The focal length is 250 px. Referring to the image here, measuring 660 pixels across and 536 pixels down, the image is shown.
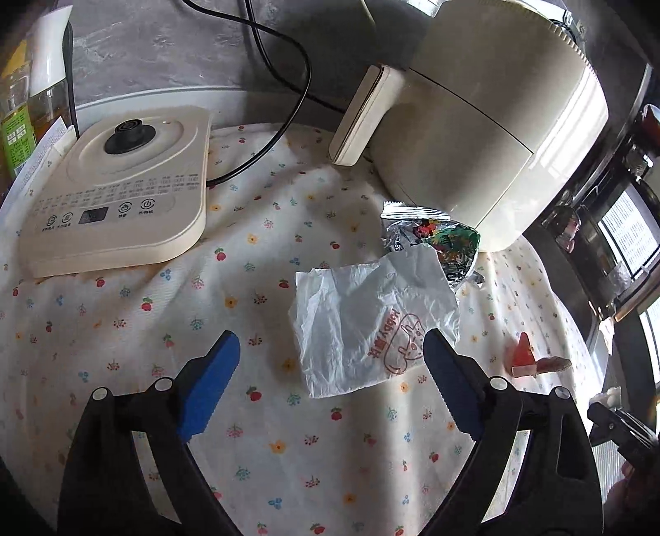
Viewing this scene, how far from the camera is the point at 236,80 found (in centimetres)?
24.2

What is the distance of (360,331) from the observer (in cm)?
14.5

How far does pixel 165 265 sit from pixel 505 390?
180 millimetres

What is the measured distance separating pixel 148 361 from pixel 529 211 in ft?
1.16

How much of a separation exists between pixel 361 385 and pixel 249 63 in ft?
1.15

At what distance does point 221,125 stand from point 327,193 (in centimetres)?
18.2

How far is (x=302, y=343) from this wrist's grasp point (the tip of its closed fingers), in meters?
0.02

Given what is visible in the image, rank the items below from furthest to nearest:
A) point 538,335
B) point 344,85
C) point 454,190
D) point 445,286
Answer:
point 344,85
point 538,335
point 454,190
point 445,286

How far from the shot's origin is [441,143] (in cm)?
18.8

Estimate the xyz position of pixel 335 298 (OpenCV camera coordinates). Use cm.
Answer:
(0.4, 2.1, 15.1)

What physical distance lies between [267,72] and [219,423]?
35.7cm

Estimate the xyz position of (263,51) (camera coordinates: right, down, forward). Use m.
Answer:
(-0.078, -0.250, 0.213)

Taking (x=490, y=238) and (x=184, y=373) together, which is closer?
(x=184, y=373)

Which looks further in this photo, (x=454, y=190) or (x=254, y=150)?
(x=254, y=150)

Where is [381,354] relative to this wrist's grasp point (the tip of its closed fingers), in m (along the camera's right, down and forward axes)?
(0.031, 0.018, 0.009)

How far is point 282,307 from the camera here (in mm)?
153

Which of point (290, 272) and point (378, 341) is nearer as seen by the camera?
point (378, 341)

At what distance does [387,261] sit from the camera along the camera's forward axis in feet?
0.55

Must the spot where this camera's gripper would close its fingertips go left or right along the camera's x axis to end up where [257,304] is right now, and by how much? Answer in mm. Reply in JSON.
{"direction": "left", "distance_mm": 43}

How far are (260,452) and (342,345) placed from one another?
7.6 cm

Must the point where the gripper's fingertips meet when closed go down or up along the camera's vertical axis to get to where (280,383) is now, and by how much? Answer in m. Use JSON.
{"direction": "down", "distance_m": 0.030}

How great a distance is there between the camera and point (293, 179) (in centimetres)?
22.5

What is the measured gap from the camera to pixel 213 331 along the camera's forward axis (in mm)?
130

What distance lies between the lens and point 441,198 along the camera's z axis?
207 millimetres

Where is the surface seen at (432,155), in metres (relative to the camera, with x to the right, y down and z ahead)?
(0.092, -0.097, 0.199)

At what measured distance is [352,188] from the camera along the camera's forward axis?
242 mm

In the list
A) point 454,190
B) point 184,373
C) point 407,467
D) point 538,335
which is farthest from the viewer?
point 538,335
